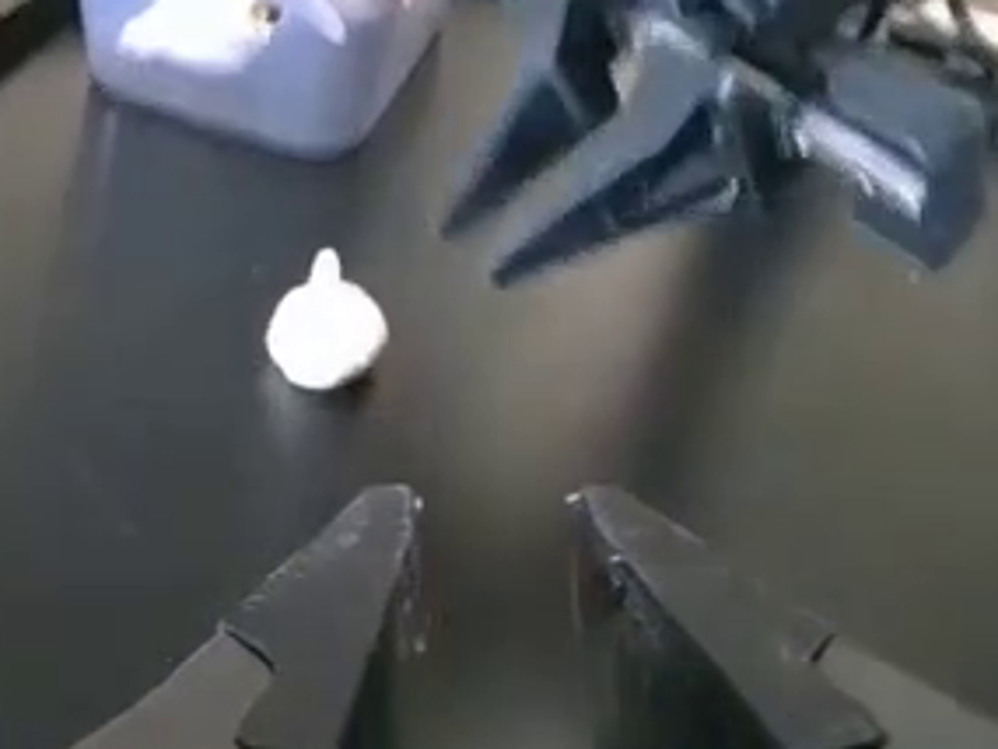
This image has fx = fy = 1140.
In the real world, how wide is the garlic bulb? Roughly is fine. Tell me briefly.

I'd estimate 4 centimeters.

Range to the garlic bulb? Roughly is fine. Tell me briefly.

Looks like 36 centimeters.

